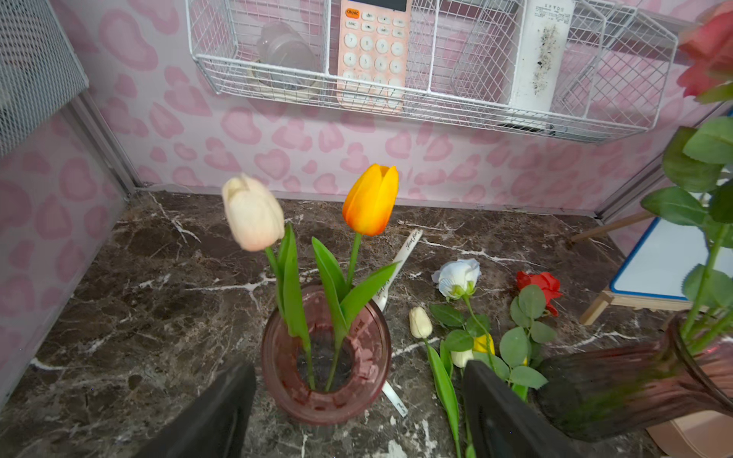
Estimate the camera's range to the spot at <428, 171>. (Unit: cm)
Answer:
Depth: 58.1 cm.
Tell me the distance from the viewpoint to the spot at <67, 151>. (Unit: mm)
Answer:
The camera is 416 mm from the spot at <67, 151>.
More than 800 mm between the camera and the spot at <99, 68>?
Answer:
No.
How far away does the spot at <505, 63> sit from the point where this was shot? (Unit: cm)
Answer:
The depth is 35.2 cm.
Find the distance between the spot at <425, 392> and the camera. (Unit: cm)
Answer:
Maybe 38.4 cm.
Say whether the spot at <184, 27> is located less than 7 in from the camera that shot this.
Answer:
No.
